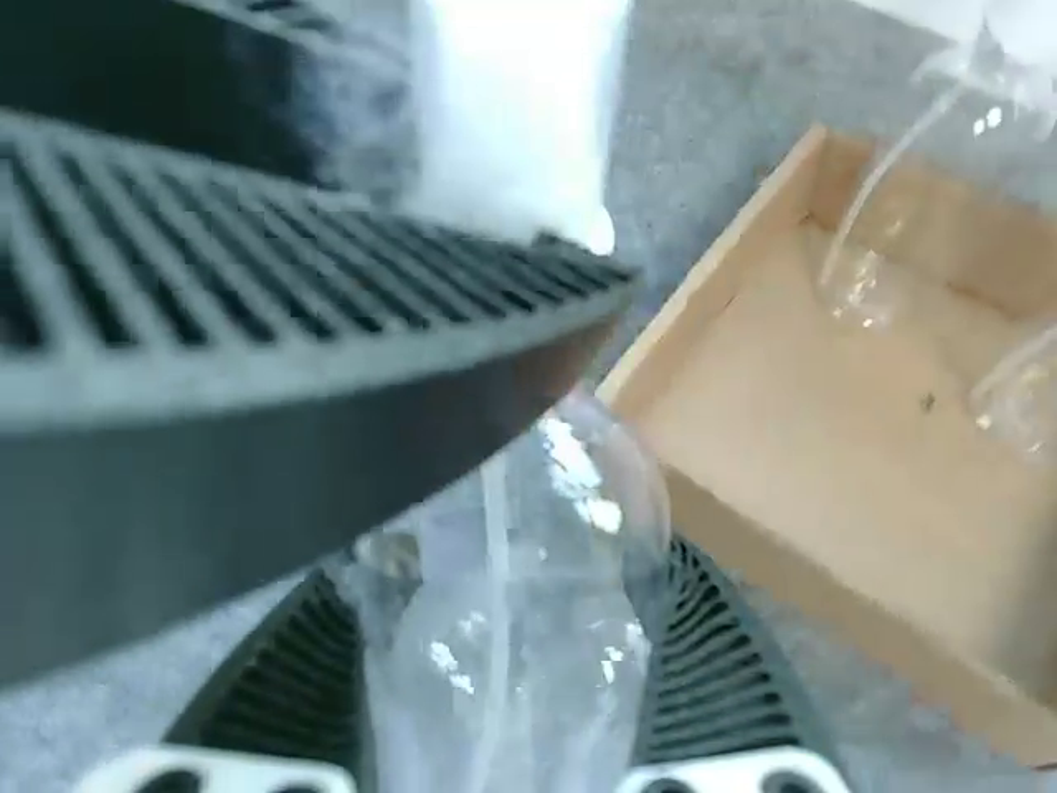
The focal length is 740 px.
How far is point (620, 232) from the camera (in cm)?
32.0
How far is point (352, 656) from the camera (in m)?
0.09
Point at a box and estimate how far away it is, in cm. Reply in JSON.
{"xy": [831, 466], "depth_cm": 25.5}
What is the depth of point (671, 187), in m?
0.34
